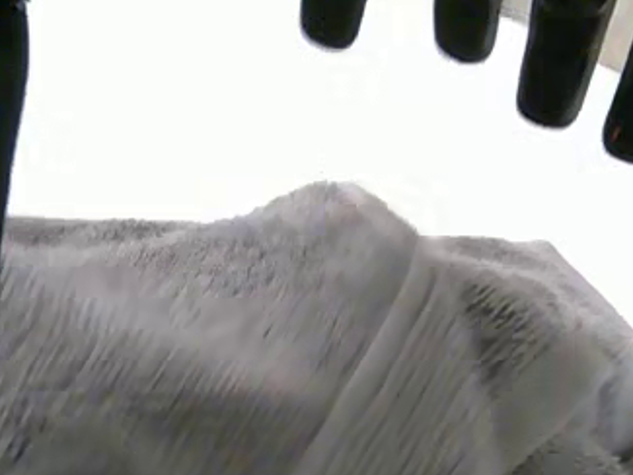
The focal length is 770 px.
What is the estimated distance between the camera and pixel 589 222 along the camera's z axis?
46.3 cm

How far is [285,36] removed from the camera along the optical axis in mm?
672

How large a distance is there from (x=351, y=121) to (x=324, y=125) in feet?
0.083

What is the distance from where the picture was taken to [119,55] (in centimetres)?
55.8

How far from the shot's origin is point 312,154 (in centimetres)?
46.5

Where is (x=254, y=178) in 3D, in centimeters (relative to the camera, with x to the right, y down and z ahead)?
(-3.4, -3.2, 42.9)

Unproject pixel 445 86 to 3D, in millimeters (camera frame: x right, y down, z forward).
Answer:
(104, -121, 637)

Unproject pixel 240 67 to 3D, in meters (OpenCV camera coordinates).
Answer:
(-0.056, -0.124, 0.581)

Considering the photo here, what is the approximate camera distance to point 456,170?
49.1cm

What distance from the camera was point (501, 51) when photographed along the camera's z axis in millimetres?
762

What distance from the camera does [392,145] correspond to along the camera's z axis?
505 mm

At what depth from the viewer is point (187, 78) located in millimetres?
540

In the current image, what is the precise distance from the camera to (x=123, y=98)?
19.66 inches
